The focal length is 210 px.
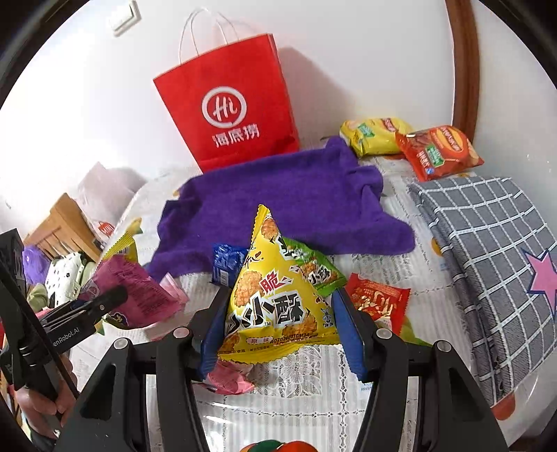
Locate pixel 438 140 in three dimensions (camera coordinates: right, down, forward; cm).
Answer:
(29.2, -18.0, 29.3)

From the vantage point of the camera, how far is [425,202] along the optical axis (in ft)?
0.840

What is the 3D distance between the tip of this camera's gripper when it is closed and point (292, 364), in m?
0.112

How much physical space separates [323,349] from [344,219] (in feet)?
0.575

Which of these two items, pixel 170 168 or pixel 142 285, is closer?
pixel 142 285

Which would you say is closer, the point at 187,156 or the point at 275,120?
the point at 275,120

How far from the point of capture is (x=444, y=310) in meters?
0.180

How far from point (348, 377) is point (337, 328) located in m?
0.125

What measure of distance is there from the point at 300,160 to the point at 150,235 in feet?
1.113

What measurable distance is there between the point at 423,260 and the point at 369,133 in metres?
0.267

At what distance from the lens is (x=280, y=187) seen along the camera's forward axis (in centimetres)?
37.2

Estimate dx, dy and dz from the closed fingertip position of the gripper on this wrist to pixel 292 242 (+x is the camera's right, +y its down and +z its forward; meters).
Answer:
(0.009, -0.031, 0.087)

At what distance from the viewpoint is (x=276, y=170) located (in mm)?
395

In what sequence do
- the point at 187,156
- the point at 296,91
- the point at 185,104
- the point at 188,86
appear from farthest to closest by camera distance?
the point at 187,156
the point at 296,91
the point at 185,104
the point at 188,86

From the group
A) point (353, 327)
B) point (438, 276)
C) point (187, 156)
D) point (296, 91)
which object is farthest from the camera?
point (187, 156)

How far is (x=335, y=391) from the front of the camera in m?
0.161

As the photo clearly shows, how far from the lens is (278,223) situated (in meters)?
0.318

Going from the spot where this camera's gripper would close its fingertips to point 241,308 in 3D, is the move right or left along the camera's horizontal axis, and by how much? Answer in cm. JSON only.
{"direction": "left", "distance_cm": 2.0}

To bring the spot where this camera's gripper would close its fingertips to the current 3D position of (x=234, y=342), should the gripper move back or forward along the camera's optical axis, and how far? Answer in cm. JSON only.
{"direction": "back", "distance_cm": 4.5}

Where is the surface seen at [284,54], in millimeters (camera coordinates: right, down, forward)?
(3, -393, 334)

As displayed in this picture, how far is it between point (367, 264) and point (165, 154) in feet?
1.926

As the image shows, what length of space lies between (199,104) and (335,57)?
12.08 inches

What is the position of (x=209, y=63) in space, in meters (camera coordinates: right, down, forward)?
(-0.123, -0.291, 0.256)

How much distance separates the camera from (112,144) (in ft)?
1.524

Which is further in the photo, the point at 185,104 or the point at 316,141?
the point at 316,141

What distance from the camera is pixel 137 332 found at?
24.5 cm

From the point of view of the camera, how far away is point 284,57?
0.342 m
